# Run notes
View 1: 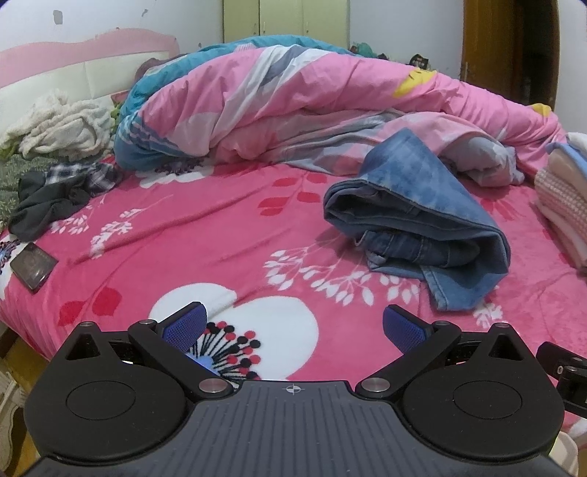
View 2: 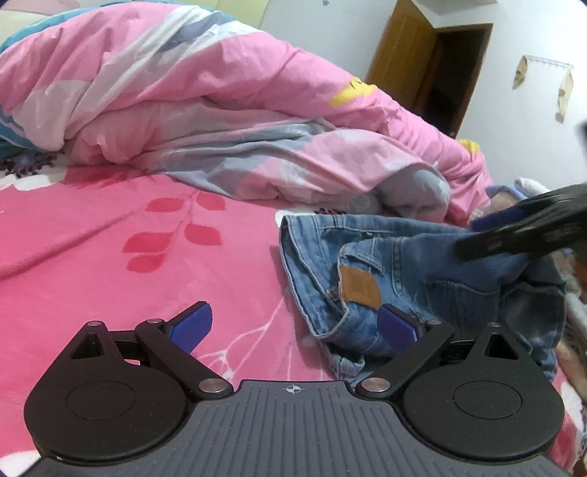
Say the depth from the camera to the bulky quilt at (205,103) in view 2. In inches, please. I'd estimate 14.0 inches.
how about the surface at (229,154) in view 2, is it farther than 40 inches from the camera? No.
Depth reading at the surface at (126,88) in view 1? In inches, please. It's about 38.5 inches away.
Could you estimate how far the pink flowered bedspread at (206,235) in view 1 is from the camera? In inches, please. The camera is 15.5 inches from the pink flowered bedspread at (206,235) in view 1.
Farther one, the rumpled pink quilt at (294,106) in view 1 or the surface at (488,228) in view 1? Looks like the rumpled pink quilt at (294,106) in view 1.
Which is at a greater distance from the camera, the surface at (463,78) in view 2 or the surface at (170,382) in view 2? The surface at (463,78) in view 2 is farther.
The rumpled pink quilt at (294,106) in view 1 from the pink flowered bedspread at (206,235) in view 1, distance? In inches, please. About 13.3 inches, straight-line.
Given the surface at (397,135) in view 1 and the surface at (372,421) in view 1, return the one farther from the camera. The surface at (397,135) in view 1 lies farther out.
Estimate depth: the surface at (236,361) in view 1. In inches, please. The surface at (236,361) in view 1 sits about 9.0 inches away.
